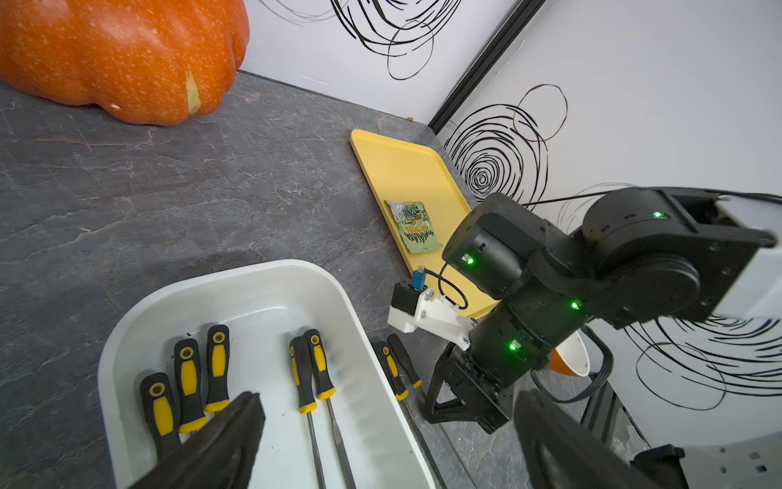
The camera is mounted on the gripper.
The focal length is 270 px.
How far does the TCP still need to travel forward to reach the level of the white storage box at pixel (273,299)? Around 15.5 centimetres to go.
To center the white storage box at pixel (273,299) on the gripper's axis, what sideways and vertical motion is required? The in-plane displacement from the gripper axis to the white storage box at pixel (273,299) amounts to 11.3 centimetres to the left and 7.6 centimetres down.
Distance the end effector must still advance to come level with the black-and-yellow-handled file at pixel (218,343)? The black-and-yellow-handled file at pixel (218,343) is 10.2 centimetres ahead.
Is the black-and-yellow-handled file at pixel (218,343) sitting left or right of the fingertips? Should be left.
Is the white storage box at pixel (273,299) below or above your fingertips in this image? In the image, the white storage box at pixel (273,299) is above the fingertips.
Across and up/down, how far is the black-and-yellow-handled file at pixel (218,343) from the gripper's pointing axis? The in-plane displacement from the gripper axis to the black-and-yellow-handled file at pixel (218,343) amounts to 13.7 centimetres to the left and 7.6 centimetres down.
